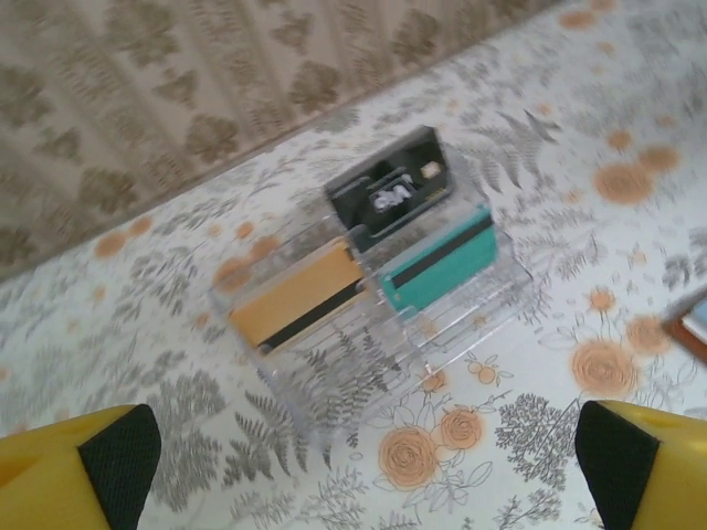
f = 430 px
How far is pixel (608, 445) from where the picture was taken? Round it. The camera is 8 cm from pixel (608, 445).
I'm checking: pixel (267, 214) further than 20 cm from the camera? Yes.
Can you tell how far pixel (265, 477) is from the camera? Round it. Close to 31 cm.
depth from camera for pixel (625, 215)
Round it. Somewhere near 35 cm.
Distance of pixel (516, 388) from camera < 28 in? Yes.
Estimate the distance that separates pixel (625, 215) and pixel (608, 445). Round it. Close to 33 cm.
